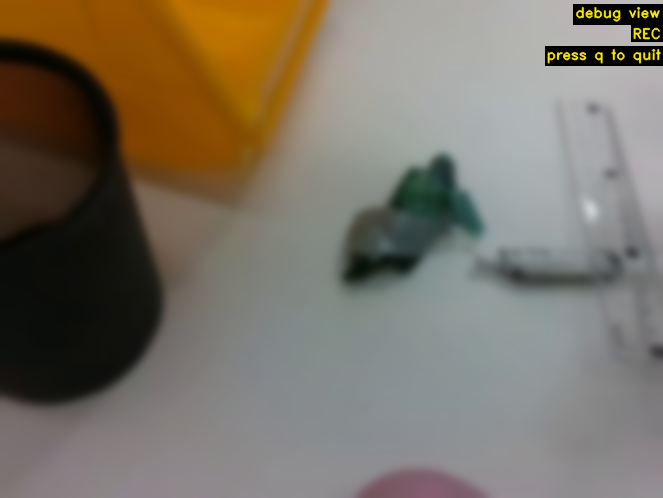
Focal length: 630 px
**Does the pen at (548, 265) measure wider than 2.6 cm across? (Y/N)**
N

